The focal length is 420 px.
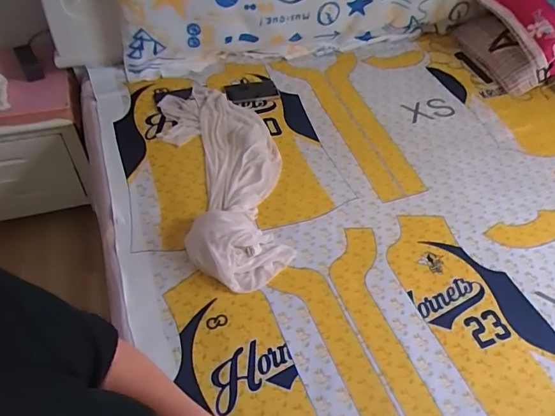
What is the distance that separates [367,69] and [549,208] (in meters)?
0.707

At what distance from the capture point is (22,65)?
1443 mm

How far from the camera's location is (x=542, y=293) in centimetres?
95.4

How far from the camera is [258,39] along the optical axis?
1.412m

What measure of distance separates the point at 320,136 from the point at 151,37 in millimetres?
610

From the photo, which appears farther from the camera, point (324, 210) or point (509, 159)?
point (509, 159)

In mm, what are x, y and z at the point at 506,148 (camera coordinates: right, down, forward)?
(683, -178, 1257)

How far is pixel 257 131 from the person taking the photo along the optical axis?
1.220 meters

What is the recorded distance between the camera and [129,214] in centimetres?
103.7

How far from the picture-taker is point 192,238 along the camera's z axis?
944 millimetres

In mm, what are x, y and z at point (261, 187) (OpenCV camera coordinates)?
(-41, -51, 1071)

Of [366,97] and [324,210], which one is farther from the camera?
[366,97]

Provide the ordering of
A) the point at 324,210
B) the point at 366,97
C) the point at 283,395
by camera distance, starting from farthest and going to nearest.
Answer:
the point at 366,97 > the point at 324,210 > the point at 283,395

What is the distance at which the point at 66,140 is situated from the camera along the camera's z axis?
4.502 feet

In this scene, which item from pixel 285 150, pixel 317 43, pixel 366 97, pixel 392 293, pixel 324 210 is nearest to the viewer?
pixel 392 293

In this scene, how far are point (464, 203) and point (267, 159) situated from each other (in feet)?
1.748

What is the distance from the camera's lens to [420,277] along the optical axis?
958 mm

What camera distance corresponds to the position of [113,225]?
1.022m

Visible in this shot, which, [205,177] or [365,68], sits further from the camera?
[365,68]

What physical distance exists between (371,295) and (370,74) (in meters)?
0.815

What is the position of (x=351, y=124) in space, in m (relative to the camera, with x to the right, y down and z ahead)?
(0.222, -0.253, 1.271)

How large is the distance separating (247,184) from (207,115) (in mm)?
299

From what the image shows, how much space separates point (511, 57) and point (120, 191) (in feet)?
4.409
